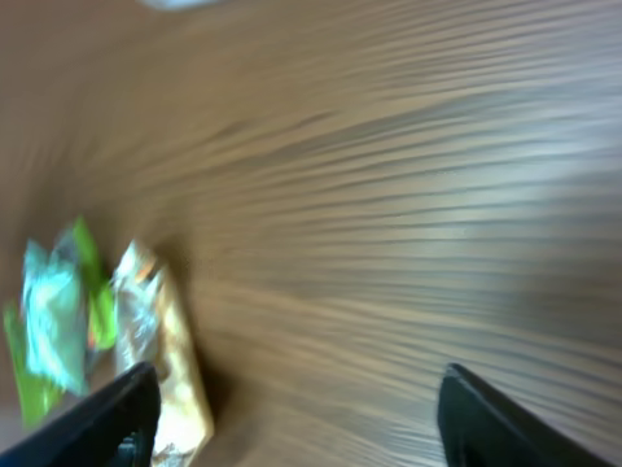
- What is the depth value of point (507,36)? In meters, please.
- approximately 0.211 meters
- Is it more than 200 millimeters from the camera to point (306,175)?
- yep
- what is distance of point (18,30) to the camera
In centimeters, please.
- approximately 46.0 centimeters
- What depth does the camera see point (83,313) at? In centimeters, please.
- approximately 37.3 centimeters
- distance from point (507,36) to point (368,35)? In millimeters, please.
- approximately 76 millimeters
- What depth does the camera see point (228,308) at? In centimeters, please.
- approximately 32.7 centimeters
